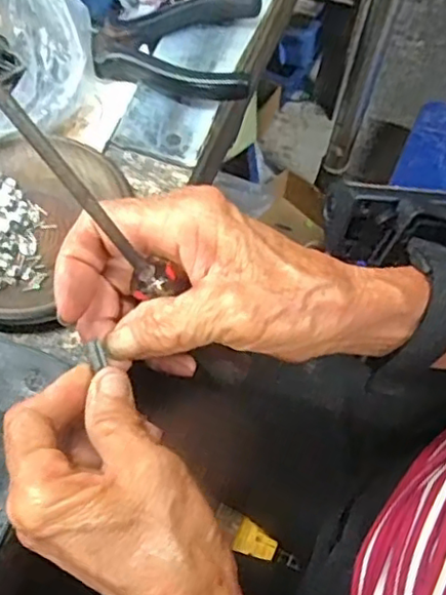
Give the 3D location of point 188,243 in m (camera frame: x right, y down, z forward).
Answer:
(-0.014, -0.018, 0.244)

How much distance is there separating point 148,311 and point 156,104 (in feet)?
0.640

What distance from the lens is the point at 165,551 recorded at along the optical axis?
19.8 centimetres

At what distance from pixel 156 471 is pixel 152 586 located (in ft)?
0.126

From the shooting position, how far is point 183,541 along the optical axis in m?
0.201

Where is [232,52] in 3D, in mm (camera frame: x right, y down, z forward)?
(4, -143, 428)

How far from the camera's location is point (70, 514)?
200 millimetres

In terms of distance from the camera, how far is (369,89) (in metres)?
1.355

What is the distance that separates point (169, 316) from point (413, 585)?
17.4 cm

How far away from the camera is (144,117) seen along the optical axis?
0.397 metres

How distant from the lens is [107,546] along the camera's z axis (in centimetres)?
20.0

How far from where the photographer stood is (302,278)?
244 mm

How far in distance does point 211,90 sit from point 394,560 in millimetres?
274

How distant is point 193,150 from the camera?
0.390 m

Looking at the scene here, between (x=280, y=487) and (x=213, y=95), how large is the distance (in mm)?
249

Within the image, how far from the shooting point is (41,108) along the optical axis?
15.11 inches

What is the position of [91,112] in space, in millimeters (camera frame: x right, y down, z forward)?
(-80, -106, 405)
